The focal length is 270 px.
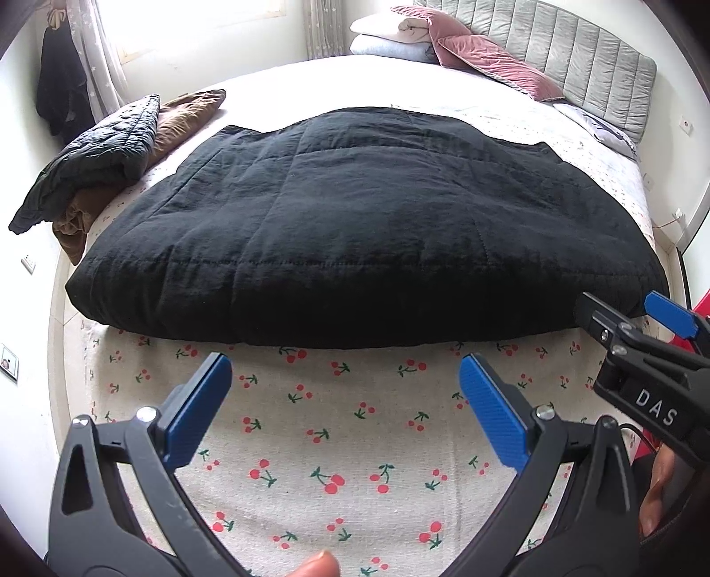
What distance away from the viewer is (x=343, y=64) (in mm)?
1000

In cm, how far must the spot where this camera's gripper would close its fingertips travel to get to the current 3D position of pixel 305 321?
2.8

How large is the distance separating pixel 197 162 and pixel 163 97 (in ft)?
6.52

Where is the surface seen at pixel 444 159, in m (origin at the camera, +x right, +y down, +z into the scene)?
(0.097, -0.119, 0.238)

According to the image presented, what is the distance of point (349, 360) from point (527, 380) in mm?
121

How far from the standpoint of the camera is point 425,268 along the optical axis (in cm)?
14.0

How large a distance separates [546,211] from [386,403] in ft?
0.77

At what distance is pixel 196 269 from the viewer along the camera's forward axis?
5.68 inches

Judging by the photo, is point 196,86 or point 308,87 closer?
point 308,87

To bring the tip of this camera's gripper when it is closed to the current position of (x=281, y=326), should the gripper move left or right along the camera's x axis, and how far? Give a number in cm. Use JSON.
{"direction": "left", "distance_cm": 3.5}

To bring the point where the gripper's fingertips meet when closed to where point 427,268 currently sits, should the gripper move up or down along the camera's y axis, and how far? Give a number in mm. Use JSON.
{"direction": "up", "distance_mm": 41}

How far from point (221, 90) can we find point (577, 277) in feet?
2.85

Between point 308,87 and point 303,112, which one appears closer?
point 303,112

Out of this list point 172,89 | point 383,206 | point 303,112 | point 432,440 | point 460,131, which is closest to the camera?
point 432,440

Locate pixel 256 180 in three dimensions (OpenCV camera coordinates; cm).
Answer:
(-8.4, -9.3, 23.1)

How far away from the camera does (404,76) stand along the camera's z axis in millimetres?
787

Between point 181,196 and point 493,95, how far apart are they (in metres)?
1.03

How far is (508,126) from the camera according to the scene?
1.559 feet

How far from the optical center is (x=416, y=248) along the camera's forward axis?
5.74 inches

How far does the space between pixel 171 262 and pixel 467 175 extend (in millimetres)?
253

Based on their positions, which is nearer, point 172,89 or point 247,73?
point 172,89

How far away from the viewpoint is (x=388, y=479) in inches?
4.50

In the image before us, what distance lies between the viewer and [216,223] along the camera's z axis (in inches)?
6.81

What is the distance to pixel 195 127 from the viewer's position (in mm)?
484

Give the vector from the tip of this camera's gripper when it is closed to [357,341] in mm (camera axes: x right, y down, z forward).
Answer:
(7, -1, 19)

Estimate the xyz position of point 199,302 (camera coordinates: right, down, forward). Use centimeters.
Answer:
(-8.4, 1.3, 14.0)

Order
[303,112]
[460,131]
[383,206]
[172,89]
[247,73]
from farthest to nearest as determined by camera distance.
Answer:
[247,73] > [172,89] > [303,112] > [460,131] > [383,206]
